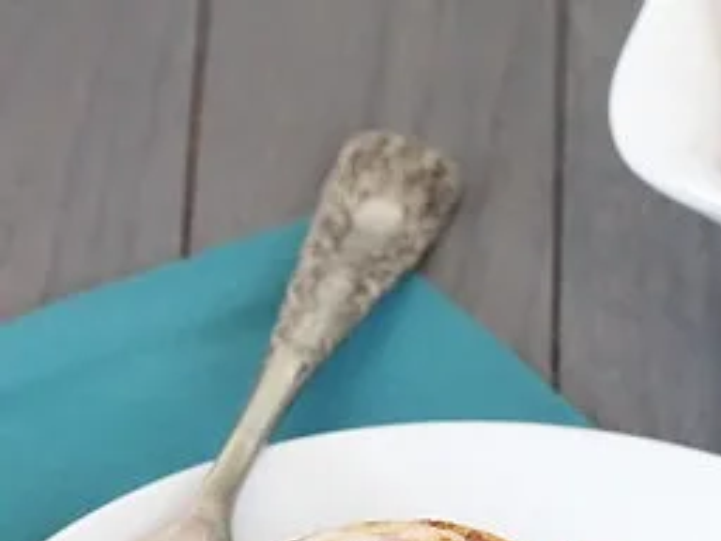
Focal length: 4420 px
direct distance the point at column 38, row 367–the ornate fork handle located at column 339, row 280	5.5cm
the point at column 522, row 384 depth estimate	77.3cm
the ornate fork handle located at column 339, row 280 distance from lens	77.6cm
the point at column 38, row 367 depth from viewpoint	76.3cm
